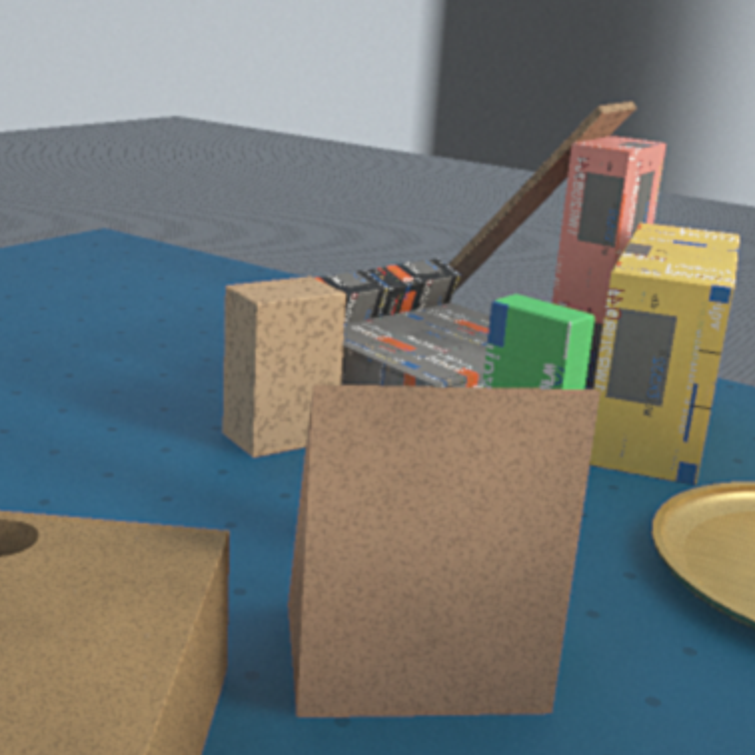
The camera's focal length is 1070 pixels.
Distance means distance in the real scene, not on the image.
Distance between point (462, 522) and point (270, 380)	9 inches
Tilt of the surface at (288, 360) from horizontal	90°
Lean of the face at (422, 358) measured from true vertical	90°
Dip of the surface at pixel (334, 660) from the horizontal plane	90°
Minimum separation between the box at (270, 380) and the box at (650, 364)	5 inches
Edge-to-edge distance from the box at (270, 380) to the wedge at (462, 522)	5 inches
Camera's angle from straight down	70°
